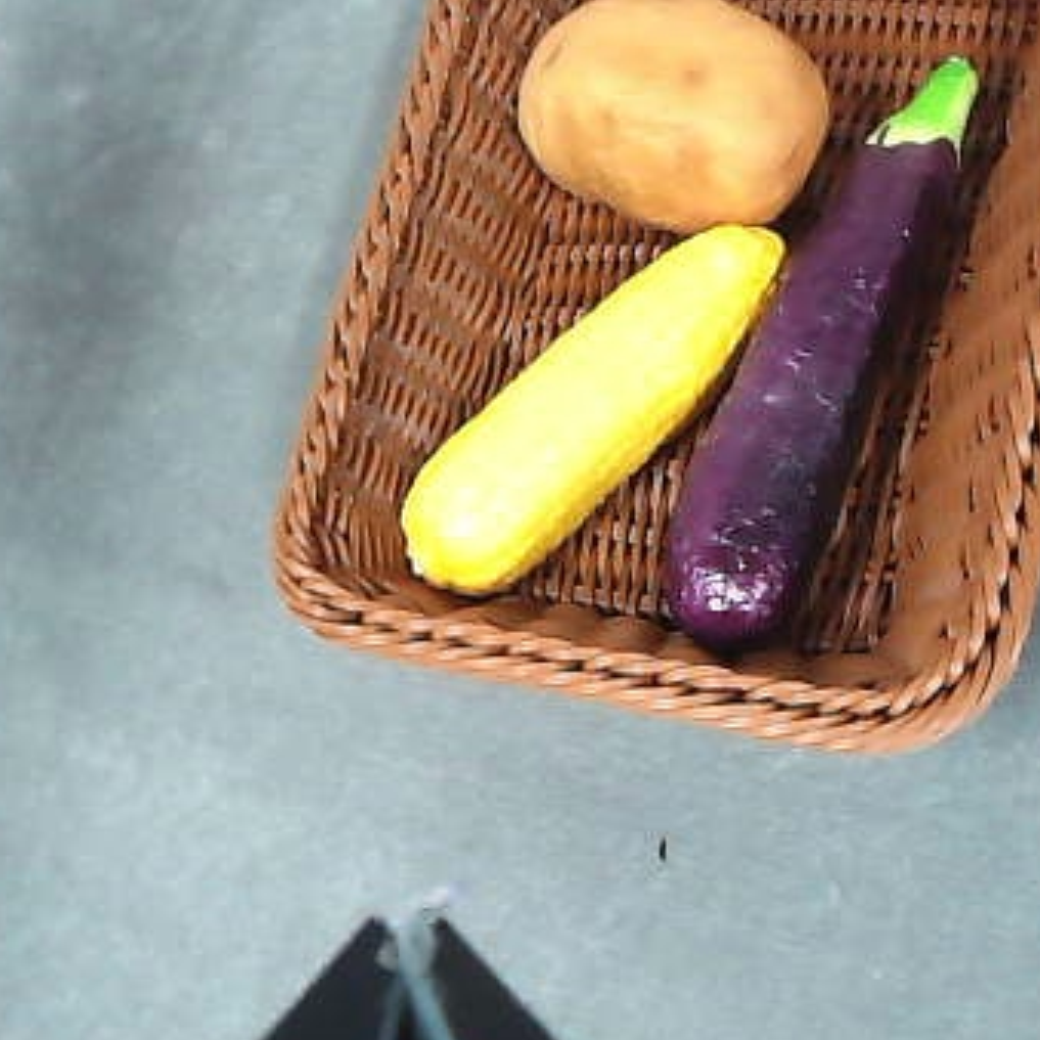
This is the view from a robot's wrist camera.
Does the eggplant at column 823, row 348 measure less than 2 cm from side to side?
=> no
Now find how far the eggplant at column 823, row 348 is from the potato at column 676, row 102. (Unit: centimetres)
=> 7.7 cm
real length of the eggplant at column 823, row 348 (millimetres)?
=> 163 mm
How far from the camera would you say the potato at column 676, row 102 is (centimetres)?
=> 36.7 cm
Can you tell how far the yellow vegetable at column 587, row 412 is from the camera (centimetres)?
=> 37.0 cm
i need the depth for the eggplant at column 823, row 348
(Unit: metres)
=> 0.359 m
